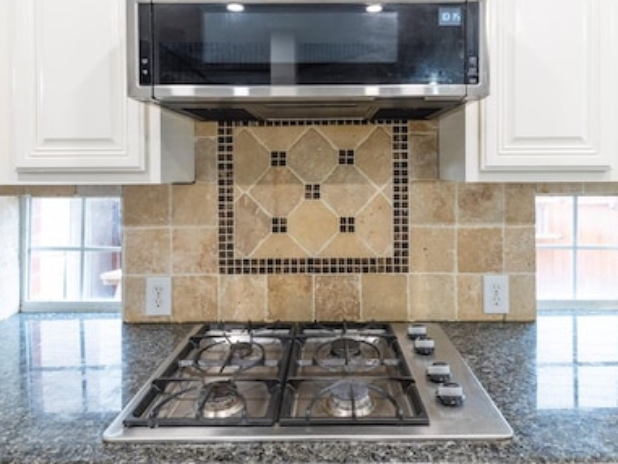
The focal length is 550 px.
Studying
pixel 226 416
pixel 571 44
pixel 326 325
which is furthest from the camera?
pixel 326 325

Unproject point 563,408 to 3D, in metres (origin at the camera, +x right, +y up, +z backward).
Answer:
(0.48, -0.33, -1.04)

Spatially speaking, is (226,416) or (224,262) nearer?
(226,416)

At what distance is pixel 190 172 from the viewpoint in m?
1.58

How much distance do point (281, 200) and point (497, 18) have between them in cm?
75

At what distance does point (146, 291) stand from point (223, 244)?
0.26 metres

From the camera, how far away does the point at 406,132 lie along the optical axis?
1604 millimetres

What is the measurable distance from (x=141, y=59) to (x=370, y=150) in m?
0.73

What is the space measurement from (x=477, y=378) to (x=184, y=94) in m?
0.85

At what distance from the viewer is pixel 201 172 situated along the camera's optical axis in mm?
1629

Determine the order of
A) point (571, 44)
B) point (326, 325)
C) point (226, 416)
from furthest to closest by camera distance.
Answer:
point (326, 325)
point (571, 44)
point (226, 416)

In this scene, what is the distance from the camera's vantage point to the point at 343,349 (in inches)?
53.4

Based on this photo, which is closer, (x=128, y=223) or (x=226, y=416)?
(x=226, y=416)

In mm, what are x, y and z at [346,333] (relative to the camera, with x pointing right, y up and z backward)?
(100, -270, -1480)

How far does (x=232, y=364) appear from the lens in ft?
4.23

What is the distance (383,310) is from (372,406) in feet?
1.96

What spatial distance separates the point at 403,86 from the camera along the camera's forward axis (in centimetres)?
111

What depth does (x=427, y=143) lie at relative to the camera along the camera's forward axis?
1603 mm

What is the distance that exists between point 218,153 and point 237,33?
1.80 feet

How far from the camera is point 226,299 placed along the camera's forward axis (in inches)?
64.6

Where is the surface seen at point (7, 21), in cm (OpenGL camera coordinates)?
(-71, 50, -131)

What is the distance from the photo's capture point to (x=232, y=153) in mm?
1620
